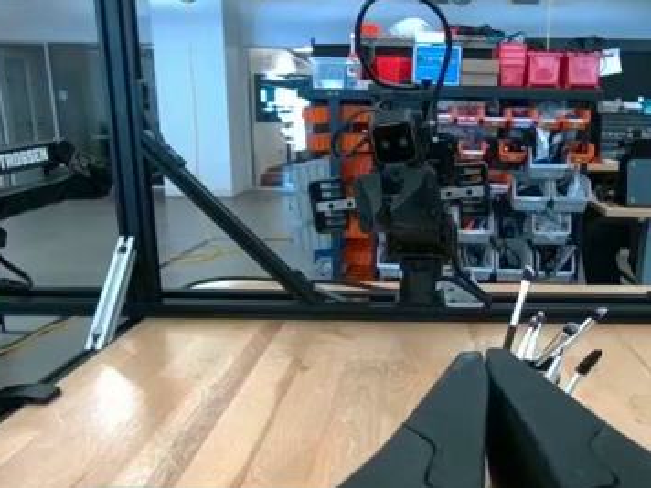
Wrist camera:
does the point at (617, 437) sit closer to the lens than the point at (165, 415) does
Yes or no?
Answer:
yes
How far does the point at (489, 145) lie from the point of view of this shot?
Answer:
209.6 cm
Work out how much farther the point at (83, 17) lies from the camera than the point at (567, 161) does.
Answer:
295.5 cm
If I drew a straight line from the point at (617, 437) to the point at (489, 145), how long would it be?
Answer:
214.3 cm
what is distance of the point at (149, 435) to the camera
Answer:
50.8 cm
